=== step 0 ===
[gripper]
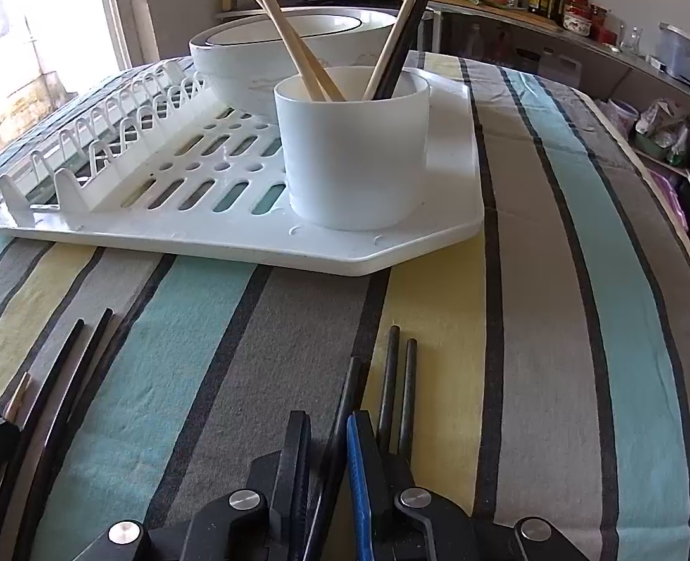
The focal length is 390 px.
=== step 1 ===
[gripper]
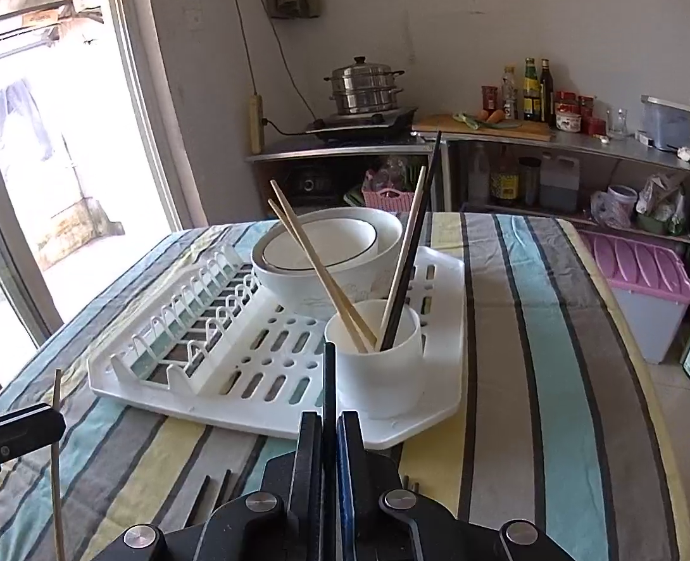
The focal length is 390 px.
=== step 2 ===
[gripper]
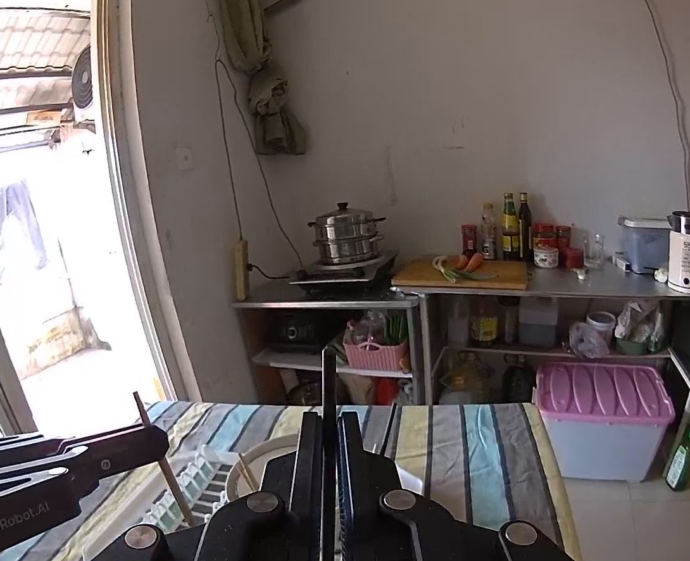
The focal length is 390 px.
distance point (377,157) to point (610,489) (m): 1.608
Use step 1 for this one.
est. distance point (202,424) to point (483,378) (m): 0.238
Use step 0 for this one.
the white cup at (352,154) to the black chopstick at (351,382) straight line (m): 0.085
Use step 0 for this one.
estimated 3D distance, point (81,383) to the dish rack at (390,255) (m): 0.138
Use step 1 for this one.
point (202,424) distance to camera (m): 0.295
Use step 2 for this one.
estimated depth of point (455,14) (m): 1.310
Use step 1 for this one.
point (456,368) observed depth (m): 0.289
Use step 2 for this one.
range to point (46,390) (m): 2.461
